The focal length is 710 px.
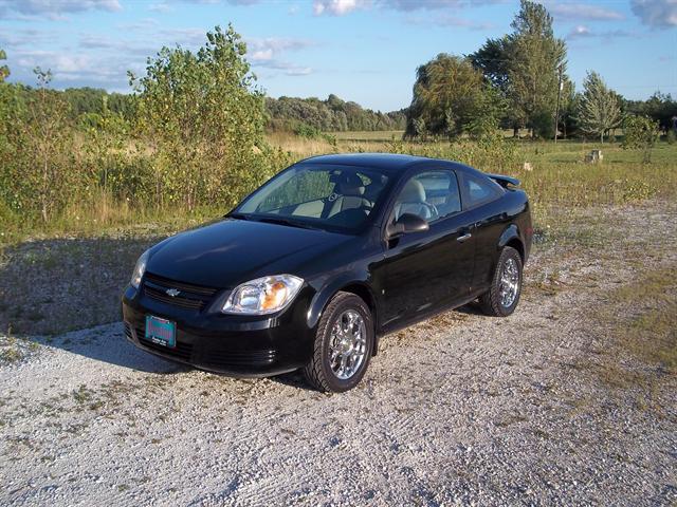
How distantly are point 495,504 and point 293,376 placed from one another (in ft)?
6.83

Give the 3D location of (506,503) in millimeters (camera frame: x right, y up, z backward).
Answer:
(856, -1277, -3613)

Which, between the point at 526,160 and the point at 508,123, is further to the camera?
the point at 508,123

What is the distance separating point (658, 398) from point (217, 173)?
31.2 ft

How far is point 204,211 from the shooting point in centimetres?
1278

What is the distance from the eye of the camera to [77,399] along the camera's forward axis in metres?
4.81

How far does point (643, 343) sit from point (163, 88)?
30.9 feet

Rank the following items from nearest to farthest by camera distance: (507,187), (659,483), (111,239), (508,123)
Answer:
1. (659,483)
2. (507,187)
3. (111,239)
4. (508,123)

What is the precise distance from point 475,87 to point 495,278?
48099 mm

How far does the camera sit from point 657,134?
94.8ft

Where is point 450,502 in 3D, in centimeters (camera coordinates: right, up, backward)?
(57, -127, -361)

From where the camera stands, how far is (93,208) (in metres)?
11.9

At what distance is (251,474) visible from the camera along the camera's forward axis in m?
3.86

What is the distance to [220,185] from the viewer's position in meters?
13.1

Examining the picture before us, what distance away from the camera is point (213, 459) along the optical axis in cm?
402

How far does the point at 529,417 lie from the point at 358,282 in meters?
1.49

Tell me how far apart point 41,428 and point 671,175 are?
70.4 ft

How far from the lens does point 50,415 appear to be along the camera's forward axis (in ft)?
15.0

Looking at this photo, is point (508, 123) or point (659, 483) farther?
point (508, 123)

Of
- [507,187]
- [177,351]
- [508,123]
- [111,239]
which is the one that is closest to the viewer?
[177,351]

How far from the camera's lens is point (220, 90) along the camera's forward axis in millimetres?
12898

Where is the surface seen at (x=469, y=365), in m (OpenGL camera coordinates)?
(1.05, -0.91, -5.70)

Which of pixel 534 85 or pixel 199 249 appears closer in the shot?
pixel 199 249
